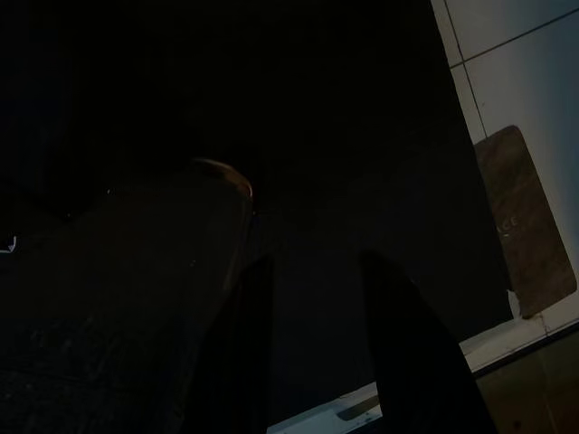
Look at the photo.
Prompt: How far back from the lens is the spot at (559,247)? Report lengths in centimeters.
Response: About 85.4 centimeters.

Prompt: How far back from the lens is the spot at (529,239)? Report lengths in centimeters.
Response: About 83.4 centimeters.

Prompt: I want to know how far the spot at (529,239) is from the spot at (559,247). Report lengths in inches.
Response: It comes to 3.6 inches.

